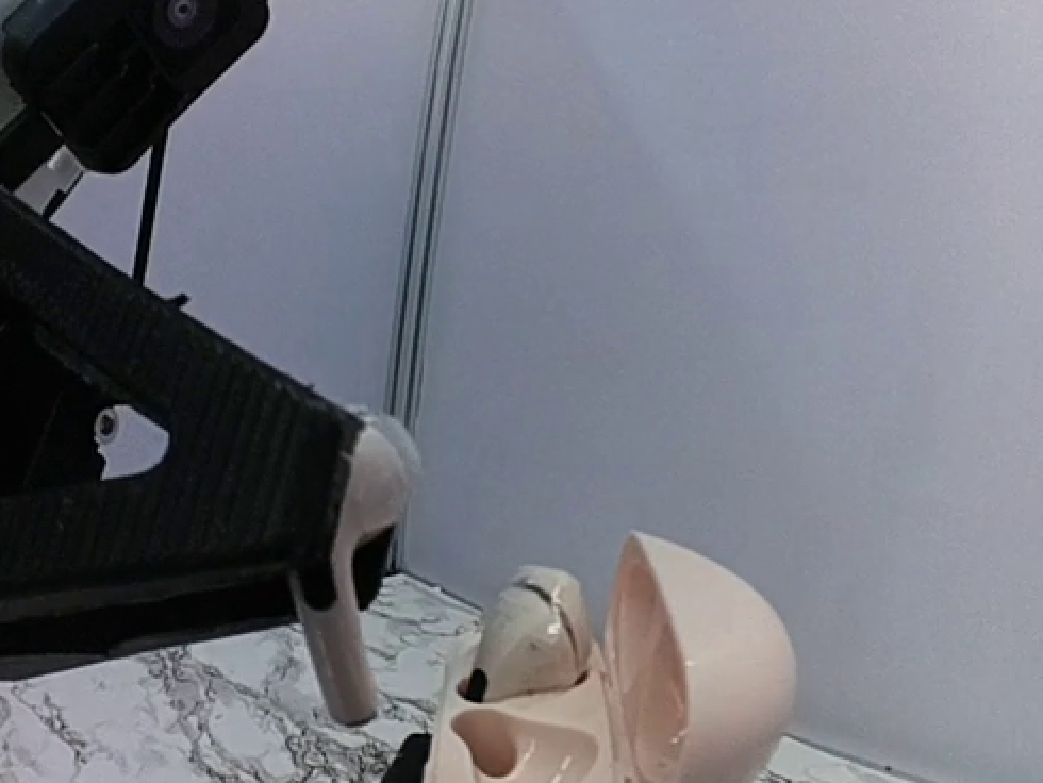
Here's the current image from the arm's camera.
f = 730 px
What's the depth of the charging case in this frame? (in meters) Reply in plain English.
I'd estimate 0.065 metres.
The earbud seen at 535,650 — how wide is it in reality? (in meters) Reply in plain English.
Close to 0.014 metres.
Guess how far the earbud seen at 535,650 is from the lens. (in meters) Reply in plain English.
Somewhere near 0.083 metres.
